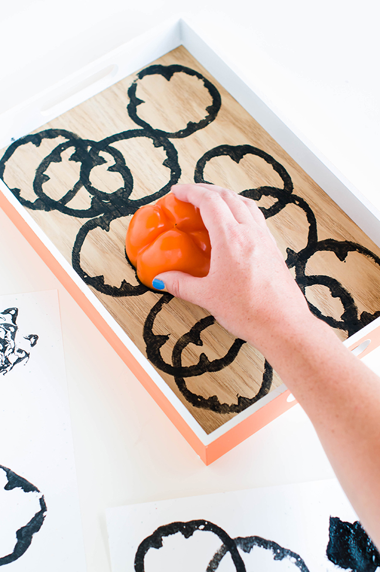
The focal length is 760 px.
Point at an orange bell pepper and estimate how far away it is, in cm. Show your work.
Position in the image: (168, 239)
Opposite edges: (125, 241), (209, 238)
Apparent size = sqrt((209 - 125)^2 + (241 - 238)^2) = 84 px
True size: about 7.8 cm
Distance = focal length * true size / apparent size = 760 * 7.8 / 84 = 70.6 cm
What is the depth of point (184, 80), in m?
0.840
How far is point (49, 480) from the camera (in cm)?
70.0
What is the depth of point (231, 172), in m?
0.789
